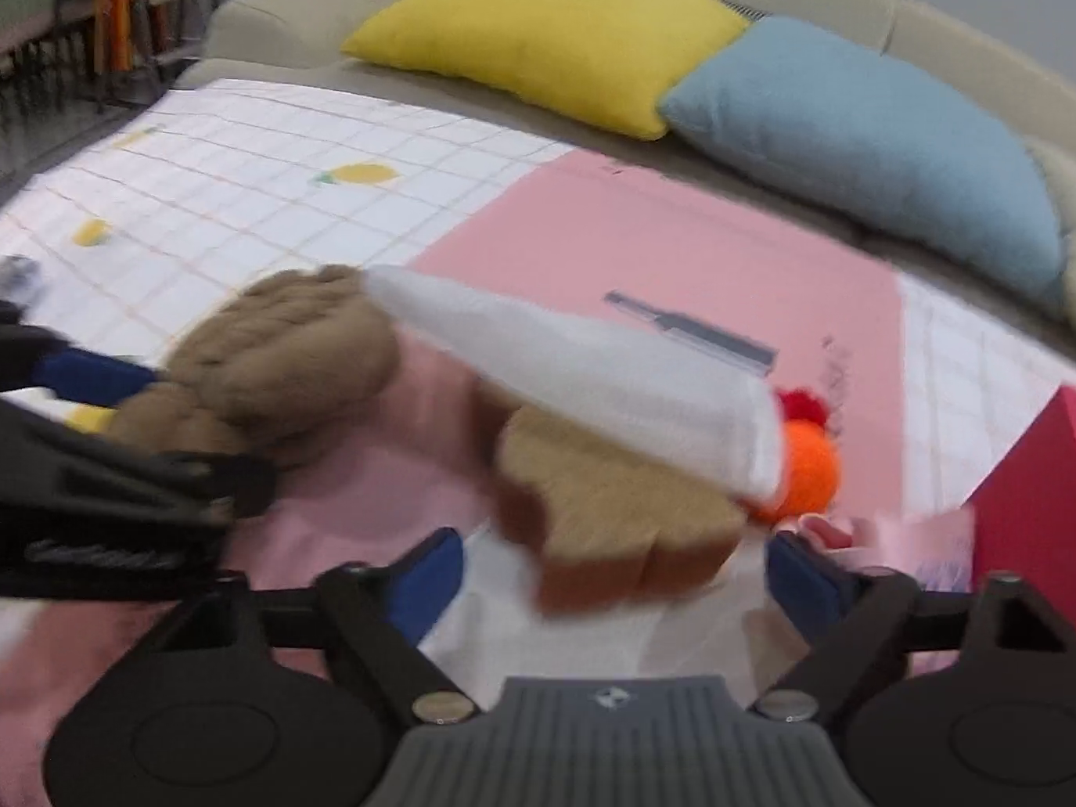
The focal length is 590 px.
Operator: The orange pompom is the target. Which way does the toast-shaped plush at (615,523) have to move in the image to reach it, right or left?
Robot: Right.
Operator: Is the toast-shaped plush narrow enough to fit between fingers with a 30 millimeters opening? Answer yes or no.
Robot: No.
